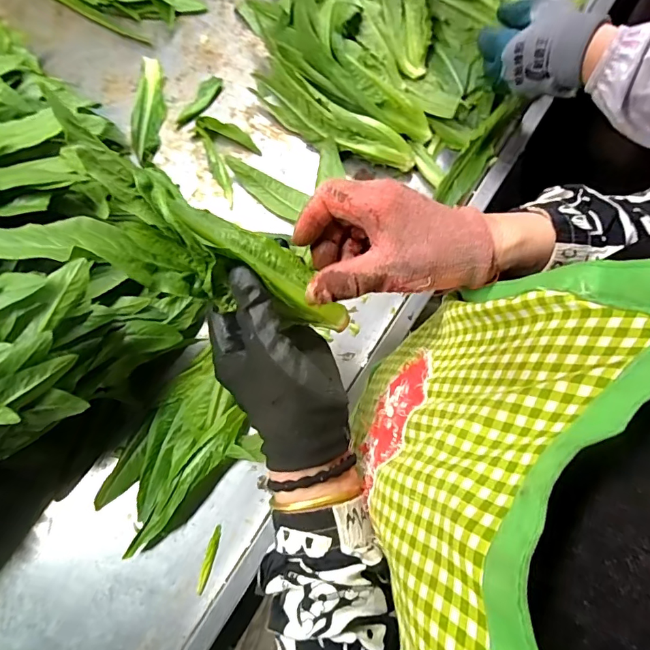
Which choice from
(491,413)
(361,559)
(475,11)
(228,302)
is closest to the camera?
(491,413)

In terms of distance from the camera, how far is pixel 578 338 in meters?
0.206

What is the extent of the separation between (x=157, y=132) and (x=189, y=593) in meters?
0.509

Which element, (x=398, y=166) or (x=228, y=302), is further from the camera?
(x=398, y=166)

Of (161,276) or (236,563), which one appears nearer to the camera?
(161,276)

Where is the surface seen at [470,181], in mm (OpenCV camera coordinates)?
(172, -169, 533)

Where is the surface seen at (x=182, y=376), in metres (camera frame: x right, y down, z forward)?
(-0.147, 0.053, 0.465)

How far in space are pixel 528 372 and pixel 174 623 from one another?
16.83 inches

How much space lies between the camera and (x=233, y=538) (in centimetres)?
46.1

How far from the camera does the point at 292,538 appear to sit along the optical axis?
27.8 cm

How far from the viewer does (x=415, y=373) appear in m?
0.314

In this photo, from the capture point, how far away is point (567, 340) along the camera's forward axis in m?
0.209

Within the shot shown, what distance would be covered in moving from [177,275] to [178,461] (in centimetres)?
24.7

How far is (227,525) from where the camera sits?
465mm

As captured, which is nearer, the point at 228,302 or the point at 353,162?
the point at 228,302

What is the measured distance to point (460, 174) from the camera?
524mm

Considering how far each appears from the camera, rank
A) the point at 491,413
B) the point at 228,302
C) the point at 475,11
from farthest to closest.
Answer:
the point at 475,11
the point at 228,302
the point at 491,413

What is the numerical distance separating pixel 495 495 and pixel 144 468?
386 millimetres

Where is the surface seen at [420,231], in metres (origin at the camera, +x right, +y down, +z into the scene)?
(0.060, -0.059, 0.286)

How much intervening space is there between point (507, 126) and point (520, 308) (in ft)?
1.405

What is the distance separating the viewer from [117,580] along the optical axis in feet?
1.497

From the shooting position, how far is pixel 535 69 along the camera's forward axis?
1.491 ft

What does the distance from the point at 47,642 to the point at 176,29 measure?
2.283 feet
